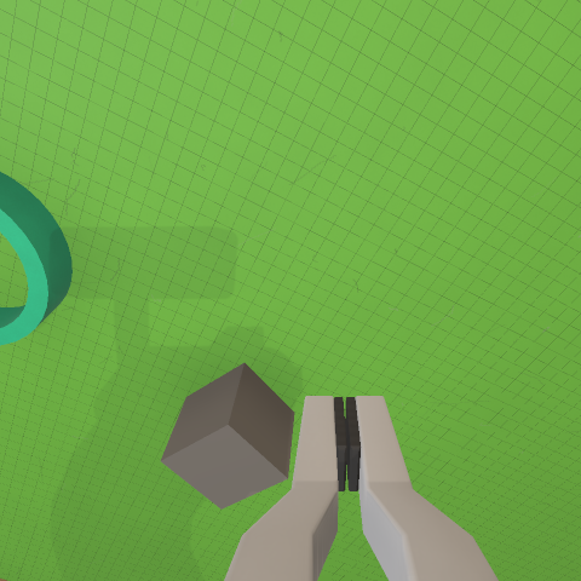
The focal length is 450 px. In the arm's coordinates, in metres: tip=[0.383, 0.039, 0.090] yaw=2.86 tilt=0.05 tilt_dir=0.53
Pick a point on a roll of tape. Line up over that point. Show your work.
Roll of tape: at (26, 236)
Where the gripper would land: (337, 217)
Gap right in the picture ≈ -0.145 m
Gap up in the picture ≈ 0.000 m
Picture right, in the arm's axes = (cos(yaw), sin(yaw)) = (cos(2.86), sin(2.86)) = (-0.961, 0.278)
Picture up, in the arm's axes = (-sin(yaw), cos(yaw)) = (-0.278, -0.961)
Move = gap right × picture right + gap up × picture up = -0.145 × (-0.961, 0.278) + 0.000 × (-0.278, -0.961) = (0.139, -0.040) m
New position = tip + move = (0.383, 0.039) + (0.139, -0.040) = (0.522, -0.001) m
Length of the move = √(0.139² + (-0.040)²) = 0.145 m
Already lined up (within 0.02 m)? 0.145 ≥ 0.02, so no
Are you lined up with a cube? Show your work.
Cube: at (231, 438)
Where the gripper would land: (337, 217)
Gap right in the picture ≈ -0.053 m
Gap up in the picture ≈ -0.102 m
Picture right, in the arm's axes = (cos(yaw), sin(yaw)) = (cos(2.86), sin(2.86)) = (-0.961, 0.278)
Picture up, in the arm's axes = (-sin(yaw), cos(yaw)) = (-0.278, -0.961)
Move = gap right × picture right + gap up × picture up = -0.053 × (-0.961, 0.278) + (-0.102) × (-0.278, -0.961) = (0.079, 0.083) m
New position = tip + move = (0.383, 0.039) + (0.079, 0.083) = (0.462, 0.122) m
Length of the move = √(0.079² + 0.083²) = 0.115 m
Lined up (within 0.02 m)? 0.115 ≥ 0.02, so no
